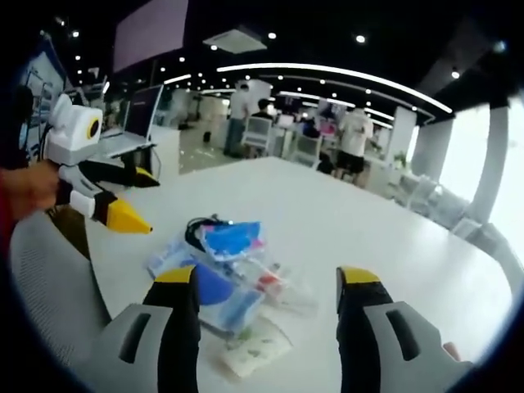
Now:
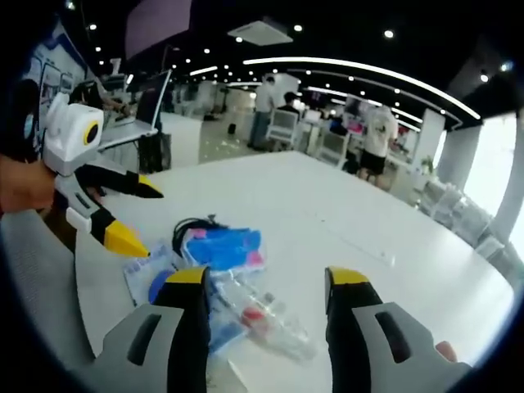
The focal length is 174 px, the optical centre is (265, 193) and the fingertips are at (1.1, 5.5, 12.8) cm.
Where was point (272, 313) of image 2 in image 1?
[281, 276]
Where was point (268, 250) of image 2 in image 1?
[267, 236]
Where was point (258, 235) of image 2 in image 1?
[258, 225]
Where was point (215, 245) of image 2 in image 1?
[224, 235]
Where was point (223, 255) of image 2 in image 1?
[232, 243]
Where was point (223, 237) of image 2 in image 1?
[229, 229]
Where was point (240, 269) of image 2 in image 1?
[247, 252]
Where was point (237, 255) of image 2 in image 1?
[243, 242]
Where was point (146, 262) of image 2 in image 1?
[168, 256]
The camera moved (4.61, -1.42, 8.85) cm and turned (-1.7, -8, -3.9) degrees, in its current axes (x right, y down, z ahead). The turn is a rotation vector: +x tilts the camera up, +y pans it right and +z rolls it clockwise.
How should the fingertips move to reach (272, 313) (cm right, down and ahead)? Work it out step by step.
Same point in image 1: (281, 276)
Lens distortion: too large to triangulate
Estimated depth ≈ 17.4 cm
Right of the camera ≈ 0.8 cm
Down from the camera ≈ 14.6 cm
Offset = (right, down, depth) − fingertips = (0.8, 14.6, 17.4) − (1.1, 5.5, 12.8) = (-0.3, 9.1, 4.6) cm
Between the fingers? no
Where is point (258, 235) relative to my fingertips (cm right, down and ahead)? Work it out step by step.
Same point in image 1: (258, 225)
Lens distortion: small
Without the rotation = (258, 225) rotated by (1.7, 8, 3.9) degrees = (280, 220)
Shift in x = 280 − 258 = 22 px
Pixels from centre = 280 − 265 = 15 px
Depth = (focal length × move right − pixels from centre × move ahead) / shift = (174 × 4.61 − 15 × 8.85) / 22 = (802.14 − 132.75) / 22 = 669.39 / 22 = 30.4 cm
Right of the camera ≈ -1.3 cm
Down from the camera ≈ 7.5 cm
Offset = (right, down, depth) − fingertips = (-1.3, 7.5, 30.4) − (1.1, 5.5, 12.8) = (-2.4, 2.0, 17.6) cm
Between the fingers? no
